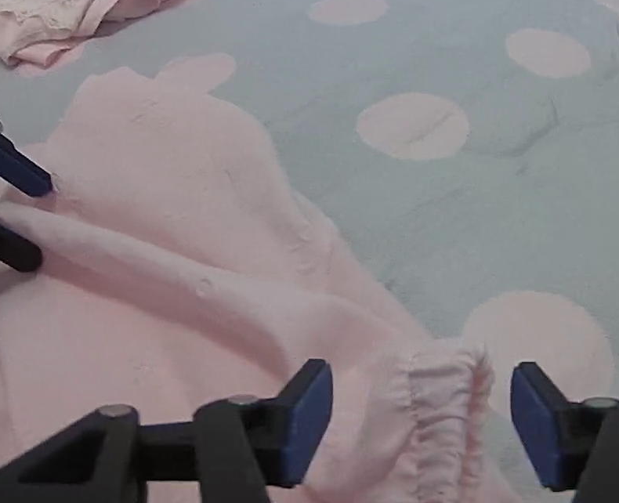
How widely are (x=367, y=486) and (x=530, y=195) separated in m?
0.220

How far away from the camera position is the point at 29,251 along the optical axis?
27.7 centimetres

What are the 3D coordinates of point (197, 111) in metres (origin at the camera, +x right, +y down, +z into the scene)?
(-0.066, -0.079, 0.330)

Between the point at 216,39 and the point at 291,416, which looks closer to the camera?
the point at 291,416

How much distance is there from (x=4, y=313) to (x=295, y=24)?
0.352 metres

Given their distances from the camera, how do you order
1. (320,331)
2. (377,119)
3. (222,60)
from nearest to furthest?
1. (320,331)
2. (377,119)
3. (222,60)

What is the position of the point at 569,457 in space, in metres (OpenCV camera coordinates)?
(0.041, 0.034, 0.084)

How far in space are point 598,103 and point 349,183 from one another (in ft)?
0.640

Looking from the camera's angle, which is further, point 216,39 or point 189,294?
point 216,39

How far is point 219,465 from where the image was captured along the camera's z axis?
78 mm

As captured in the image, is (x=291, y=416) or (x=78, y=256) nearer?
(x=291, y=416)

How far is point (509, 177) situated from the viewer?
0.333m

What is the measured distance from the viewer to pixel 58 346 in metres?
0.226

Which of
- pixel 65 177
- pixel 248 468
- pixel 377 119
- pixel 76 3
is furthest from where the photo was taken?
pixel 76 3

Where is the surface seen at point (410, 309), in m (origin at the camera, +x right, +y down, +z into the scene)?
(0.048, 0.028, 0.280)

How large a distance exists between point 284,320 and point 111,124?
0.201 m

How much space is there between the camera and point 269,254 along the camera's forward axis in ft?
0.866

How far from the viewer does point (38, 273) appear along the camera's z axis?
0.280 meters

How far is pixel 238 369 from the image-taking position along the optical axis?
0.208 m

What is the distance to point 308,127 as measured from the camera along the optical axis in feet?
1.262

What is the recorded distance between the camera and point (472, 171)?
0.339 m

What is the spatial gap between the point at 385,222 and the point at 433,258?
0.036 metres

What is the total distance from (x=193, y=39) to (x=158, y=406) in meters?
0.379
